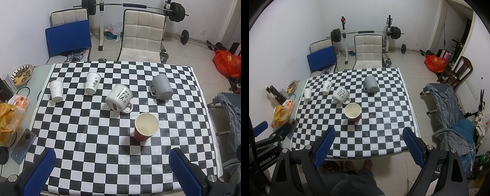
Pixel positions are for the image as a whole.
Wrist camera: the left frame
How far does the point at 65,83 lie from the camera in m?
0.682

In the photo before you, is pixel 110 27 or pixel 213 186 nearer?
pixel 213 186

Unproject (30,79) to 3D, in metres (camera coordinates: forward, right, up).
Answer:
(0.697, -0.529, 0.119)

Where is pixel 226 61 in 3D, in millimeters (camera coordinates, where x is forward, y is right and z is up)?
(1772, 1758, 632)

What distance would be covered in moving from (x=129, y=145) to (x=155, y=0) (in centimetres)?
227.5

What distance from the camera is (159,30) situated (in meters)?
1.203

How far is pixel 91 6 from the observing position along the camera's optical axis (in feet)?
5.157

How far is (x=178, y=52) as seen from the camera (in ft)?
7.089

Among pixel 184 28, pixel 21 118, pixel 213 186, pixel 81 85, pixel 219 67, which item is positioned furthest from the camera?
pixel 184 28

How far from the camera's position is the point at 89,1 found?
150.6 cm

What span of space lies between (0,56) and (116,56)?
5.122ft

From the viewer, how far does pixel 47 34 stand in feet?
3.691

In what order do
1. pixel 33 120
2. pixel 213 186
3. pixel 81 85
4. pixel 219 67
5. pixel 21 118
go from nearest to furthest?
pixel 213 186 → pixel 21 118 → pixel 33 120 → pixel 81 85 → pixel 219 67

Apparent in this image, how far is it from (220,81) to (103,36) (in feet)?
6.941

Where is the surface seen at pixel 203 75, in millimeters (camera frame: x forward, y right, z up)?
(1887, 1280, 359)

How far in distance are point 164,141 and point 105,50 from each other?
1781 mm

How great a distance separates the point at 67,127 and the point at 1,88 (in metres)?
0.381

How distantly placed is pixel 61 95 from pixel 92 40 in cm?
187.9

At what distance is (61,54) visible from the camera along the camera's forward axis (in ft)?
4.233

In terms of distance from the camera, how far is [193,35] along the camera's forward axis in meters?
2.381

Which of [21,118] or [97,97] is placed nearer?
[21,118]

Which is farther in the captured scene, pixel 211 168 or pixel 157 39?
pixel 157 39

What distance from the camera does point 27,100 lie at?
574 millimetres
